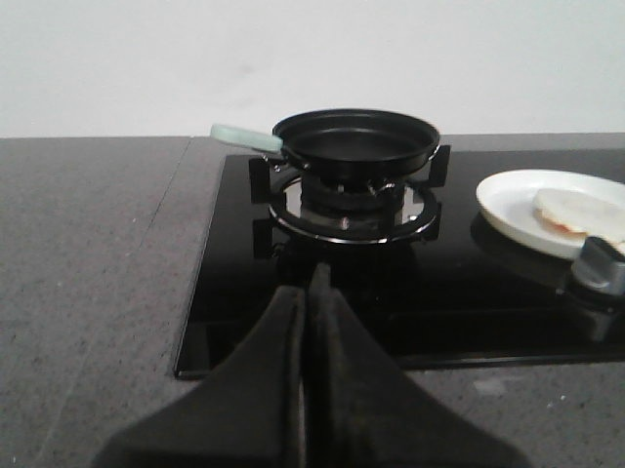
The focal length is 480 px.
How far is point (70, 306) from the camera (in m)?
0.364
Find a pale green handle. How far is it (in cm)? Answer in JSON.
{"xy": [264, 141], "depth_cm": 39.8}
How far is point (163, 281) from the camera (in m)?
0.395
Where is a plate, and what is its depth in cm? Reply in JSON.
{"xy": [504, 194], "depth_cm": 52.4}
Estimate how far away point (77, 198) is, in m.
0.536
